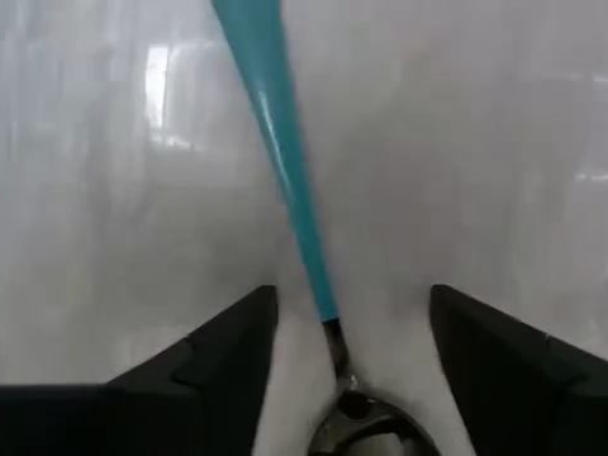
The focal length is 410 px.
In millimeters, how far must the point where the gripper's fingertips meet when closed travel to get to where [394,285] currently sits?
16

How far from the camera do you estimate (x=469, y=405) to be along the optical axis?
0.08m

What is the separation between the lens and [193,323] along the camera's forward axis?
0.12 m

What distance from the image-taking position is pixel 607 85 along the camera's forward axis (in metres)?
0.10

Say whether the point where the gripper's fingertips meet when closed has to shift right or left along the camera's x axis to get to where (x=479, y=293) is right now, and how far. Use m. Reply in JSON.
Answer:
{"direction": "right", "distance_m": 0.039}

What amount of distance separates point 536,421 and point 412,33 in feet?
0.28

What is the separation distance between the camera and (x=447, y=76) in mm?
101

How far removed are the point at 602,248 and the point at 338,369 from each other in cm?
8.5

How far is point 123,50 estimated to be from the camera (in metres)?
0.10

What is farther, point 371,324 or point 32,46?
point 371,324

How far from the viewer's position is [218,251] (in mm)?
111

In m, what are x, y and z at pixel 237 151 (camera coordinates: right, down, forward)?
(-0.017, -0.019, 0.104)

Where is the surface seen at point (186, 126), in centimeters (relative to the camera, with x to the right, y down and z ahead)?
(-2.9, -2.5, 10.2)

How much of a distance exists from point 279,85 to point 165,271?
0.188ft

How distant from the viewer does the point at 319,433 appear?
125 mm

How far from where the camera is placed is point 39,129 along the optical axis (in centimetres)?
10.0

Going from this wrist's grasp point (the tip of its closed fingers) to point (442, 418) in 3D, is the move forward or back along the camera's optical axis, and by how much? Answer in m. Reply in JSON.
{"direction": "forward", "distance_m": 0.022}

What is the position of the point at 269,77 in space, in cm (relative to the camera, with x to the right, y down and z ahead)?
(-0.8, -3.6, 9.9)

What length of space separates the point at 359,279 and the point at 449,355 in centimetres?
3.3

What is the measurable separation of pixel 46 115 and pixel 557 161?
0.13 metres

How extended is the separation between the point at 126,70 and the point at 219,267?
54 mm

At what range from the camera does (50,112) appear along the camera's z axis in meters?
0.10

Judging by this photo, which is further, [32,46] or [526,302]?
[526,302]

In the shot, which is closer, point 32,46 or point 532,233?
point 32,46

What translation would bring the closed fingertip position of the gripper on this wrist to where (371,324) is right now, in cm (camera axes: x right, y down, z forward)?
(0.7, 0.8, 1.1)
